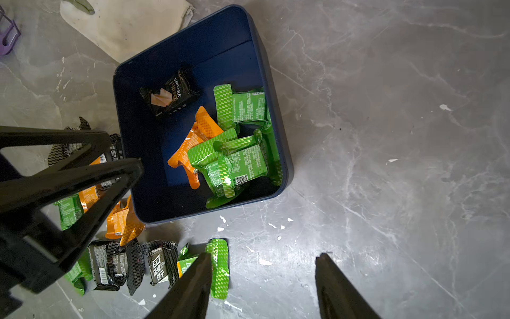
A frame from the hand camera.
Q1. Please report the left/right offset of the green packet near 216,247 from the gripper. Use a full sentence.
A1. Lining my fingers up with the green packet near 216,247 takes a sideways move of 5.8 centimeters left.

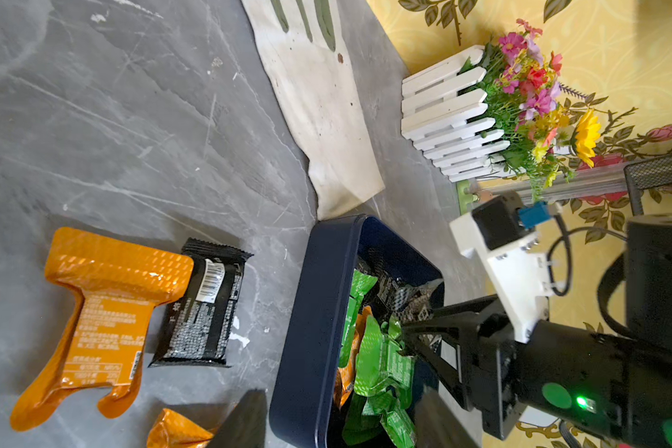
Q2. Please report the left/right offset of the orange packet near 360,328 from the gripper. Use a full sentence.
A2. Lining my fingers up with the orange packet near 360,328 takes a sideways move of 2.5 centimeters right.

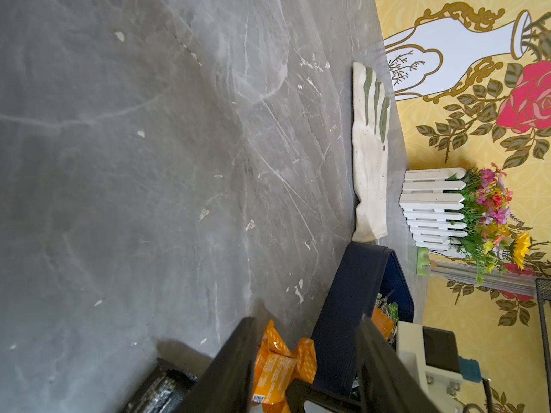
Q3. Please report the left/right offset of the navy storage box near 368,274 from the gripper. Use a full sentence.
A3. Lining my fingers up with the navy storage box near 368,274 takes a sideways move of 8.3 centimeters right.

